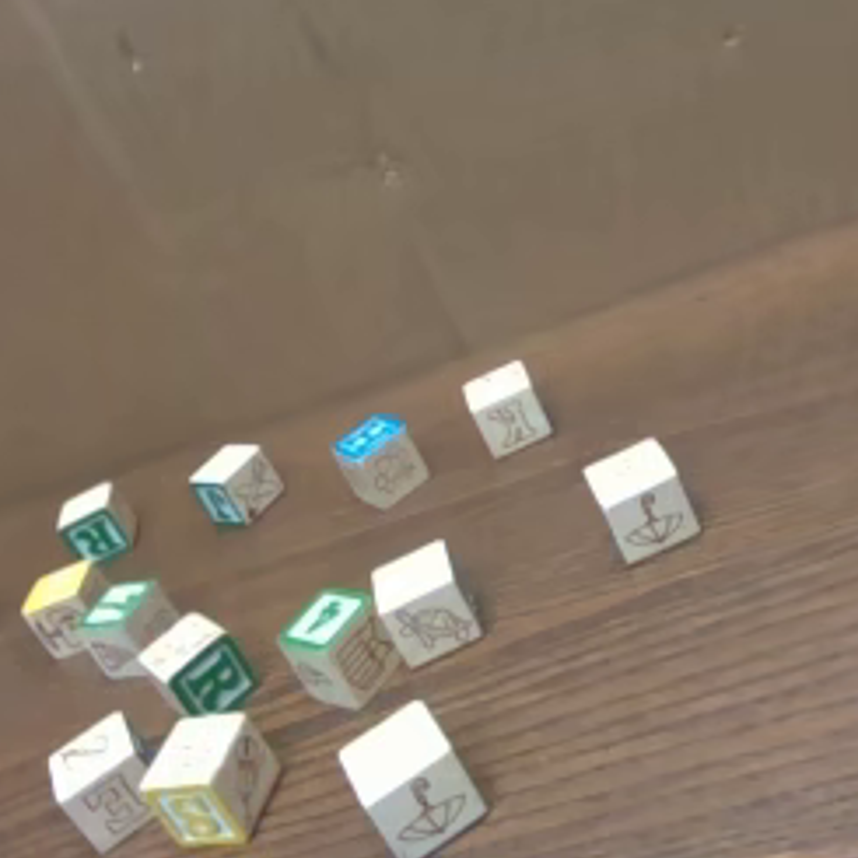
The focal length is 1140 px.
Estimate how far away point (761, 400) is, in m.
0.479
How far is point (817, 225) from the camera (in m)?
0.593
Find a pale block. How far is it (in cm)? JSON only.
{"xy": [421, 803], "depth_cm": 33.3}
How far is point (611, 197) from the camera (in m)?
0.602
